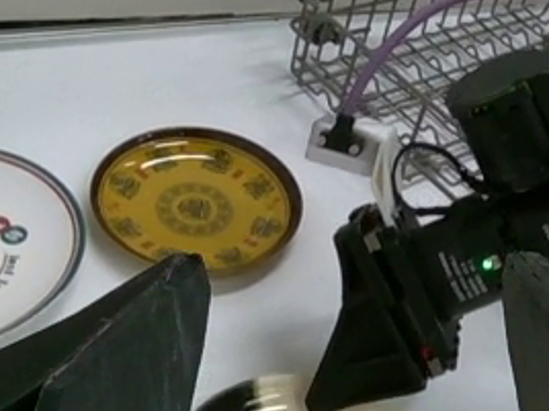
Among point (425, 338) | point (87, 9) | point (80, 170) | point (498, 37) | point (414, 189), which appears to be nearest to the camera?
point (425, 338)

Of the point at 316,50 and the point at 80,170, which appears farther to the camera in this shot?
the point at 316,50

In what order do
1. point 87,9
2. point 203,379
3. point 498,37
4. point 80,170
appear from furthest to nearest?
1. point 498,37
2. point 87,9
3. point 80,170
4. point 203,379

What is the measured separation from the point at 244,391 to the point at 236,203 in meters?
0.165

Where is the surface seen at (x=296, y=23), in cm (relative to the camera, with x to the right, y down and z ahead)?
(2.0, -16.5, 72.4)

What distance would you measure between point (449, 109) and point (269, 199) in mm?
241

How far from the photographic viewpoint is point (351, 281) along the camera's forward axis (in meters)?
0.447

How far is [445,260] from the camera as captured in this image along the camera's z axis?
426 mm

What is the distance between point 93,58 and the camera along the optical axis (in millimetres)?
718

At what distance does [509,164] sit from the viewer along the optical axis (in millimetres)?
382

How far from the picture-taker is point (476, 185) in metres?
0.423

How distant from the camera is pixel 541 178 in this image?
0.379 meters

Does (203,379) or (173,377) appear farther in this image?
(203,379)

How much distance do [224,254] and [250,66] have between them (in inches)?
9.49

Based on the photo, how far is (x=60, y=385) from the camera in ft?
0.293

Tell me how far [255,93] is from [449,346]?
14.10 inches

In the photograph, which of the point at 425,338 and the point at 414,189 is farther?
the point at 414,189

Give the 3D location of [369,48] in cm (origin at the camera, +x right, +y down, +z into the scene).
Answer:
(9.5, -15.7, 78.9)

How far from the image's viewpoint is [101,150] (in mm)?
636

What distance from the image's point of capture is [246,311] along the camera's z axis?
1.788ft

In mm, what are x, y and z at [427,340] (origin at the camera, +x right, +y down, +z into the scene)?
(83, 73, 432)

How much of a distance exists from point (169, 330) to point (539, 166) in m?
0.288

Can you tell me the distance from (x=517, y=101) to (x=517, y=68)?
26 mm
